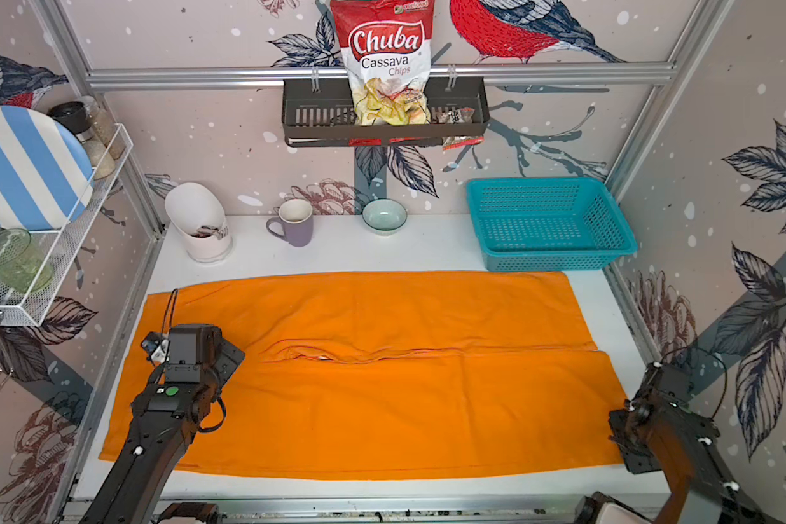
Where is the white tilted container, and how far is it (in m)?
(197, 213), 1.099 m
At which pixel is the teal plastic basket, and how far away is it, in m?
(539, 223), 1.235 m
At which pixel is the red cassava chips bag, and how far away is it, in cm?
(386, 41), 81.3 cm
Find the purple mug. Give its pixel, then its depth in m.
(296, 215), 1.170 m
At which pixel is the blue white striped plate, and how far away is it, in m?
(24, 171), 0.748 m
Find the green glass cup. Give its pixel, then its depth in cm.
(11, 250), 72.0 cm
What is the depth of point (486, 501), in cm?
107.1
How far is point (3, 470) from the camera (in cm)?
74.7
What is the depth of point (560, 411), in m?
0.901
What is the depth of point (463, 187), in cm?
120.8
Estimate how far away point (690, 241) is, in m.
0.932
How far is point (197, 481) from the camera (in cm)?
83.1
